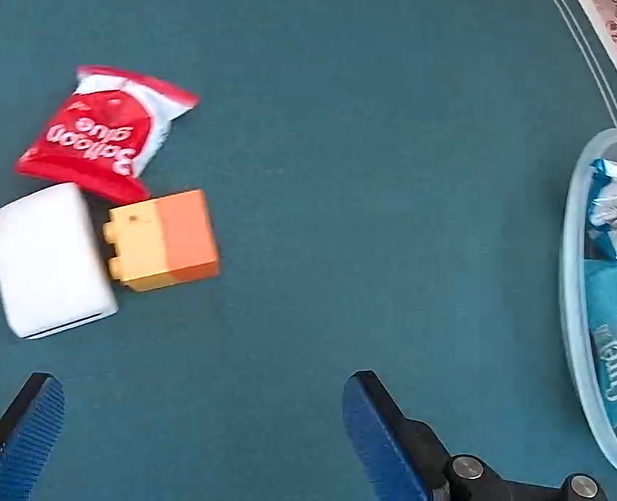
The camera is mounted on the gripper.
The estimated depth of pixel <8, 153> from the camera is 191 millimeters.
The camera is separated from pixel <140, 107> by 187 millimeters.
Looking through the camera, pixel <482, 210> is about 236 millimeters away.
